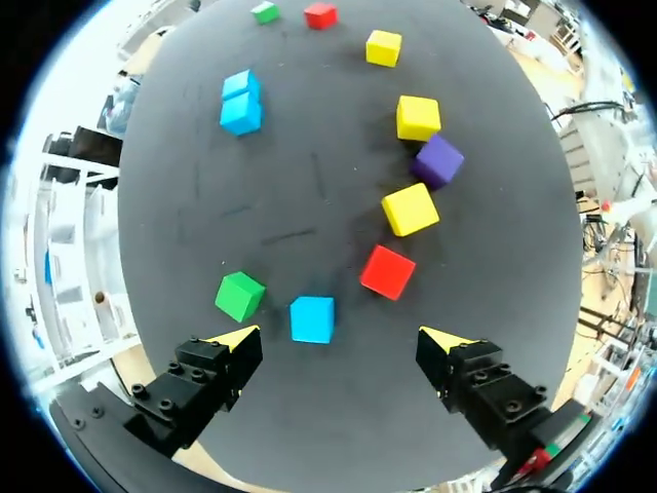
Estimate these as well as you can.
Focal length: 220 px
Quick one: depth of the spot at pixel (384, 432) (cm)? roughly 18.2 cm
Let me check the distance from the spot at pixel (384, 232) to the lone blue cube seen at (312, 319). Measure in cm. roughly 8.9 cm
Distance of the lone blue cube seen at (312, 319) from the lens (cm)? roughly 15.5 cm
